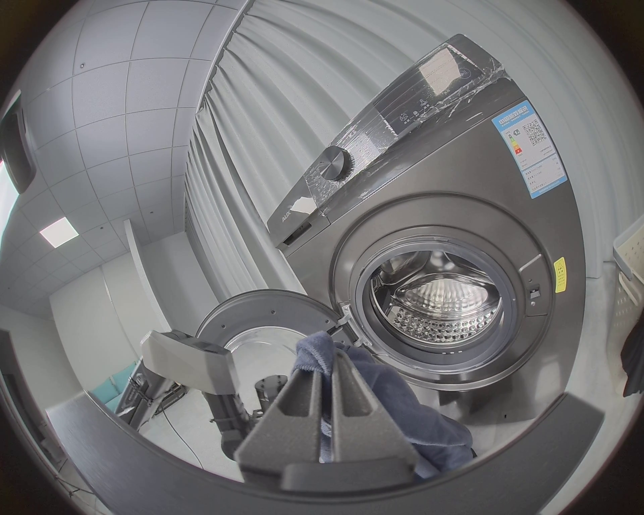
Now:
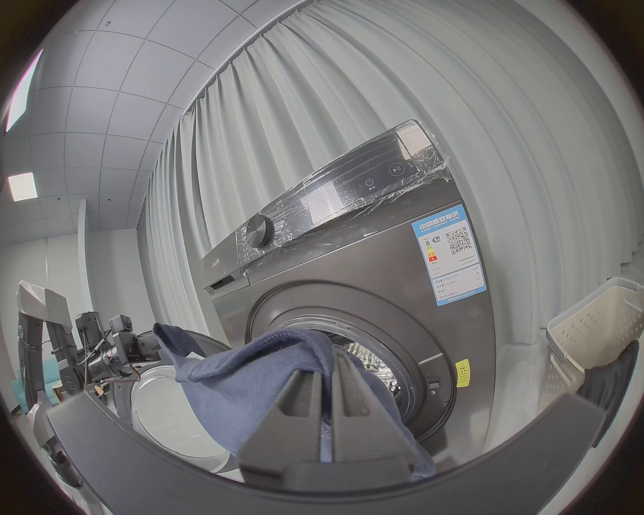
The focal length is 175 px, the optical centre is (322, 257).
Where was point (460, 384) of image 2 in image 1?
[558, 289]
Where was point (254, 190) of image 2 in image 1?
[291, 155]
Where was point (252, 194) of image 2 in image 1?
[290, 159]
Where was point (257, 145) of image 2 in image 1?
[283, 111]
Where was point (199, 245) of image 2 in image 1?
[250, 223]
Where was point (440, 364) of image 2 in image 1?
[539, 268]
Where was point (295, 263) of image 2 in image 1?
[381, 183]
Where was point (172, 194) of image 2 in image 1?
[211, 185]
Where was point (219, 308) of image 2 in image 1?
[295, 264]
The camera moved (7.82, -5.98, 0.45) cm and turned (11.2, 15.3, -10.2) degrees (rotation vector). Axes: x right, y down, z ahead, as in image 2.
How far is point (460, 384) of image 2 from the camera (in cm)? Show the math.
In image 1: (558, 289)
Lens distortion: too large to triangulate
Depth ≈ 18.6 cm
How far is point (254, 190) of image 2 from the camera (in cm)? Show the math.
In image 1: (291, 155)
Lens distortion: too large to triangulate
Depth ≈ 101.1 cm
